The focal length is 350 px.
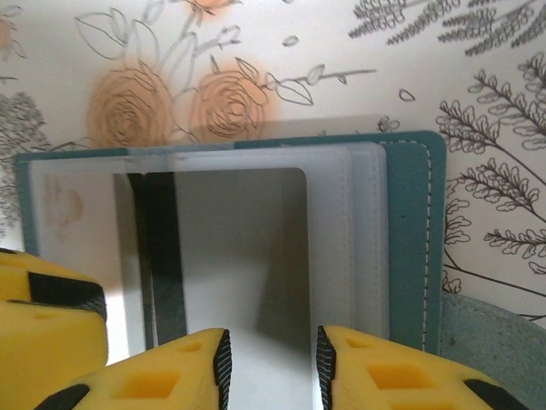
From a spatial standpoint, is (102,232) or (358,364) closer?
(358,364)

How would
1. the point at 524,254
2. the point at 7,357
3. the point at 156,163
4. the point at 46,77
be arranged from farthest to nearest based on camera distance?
the point at 46,77, the point at 156,163, the point at 524,254, the point at 7,357

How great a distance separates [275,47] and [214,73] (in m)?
0.022

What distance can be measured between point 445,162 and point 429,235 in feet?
0.059

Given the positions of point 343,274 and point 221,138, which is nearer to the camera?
point 343,274

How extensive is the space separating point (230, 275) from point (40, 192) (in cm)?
8.8

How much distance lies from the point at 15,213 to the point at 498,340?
190 millimetres

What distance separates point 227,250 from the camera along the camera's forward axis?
0.103m

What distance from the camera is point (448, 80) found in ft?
0.287

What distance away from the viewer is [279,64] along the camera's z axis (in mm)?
103

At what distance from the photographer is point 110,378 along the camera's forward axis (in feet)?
0.213

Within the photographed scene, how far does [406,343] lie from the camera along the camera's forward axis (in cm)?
9.2

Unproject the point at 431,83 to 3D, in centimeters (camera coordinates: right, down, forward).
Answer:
(4.0, -3.1, 8.9)

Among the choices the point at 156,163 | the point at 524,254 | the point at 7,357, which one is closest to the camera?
the point at 7,357

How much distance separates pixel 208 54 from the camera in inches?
4.38

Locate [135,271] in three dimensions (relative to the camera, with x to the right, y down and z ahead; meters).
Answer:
(-0.047, 0.023, 0.120)

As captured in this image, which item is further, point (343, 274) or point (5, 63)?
point (5, 63)

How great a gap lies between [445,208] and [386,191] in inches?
0.68

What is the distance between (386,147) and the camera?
87 mm

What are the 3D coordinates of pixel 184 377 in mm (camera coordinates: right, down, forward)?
(-17, 33, 65)

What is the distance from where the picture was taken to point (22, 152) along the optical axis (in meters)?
0.150

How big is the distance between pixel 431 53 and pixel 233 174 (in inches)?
2.35

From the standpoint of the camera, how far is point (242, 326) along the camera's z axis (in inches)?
4.14
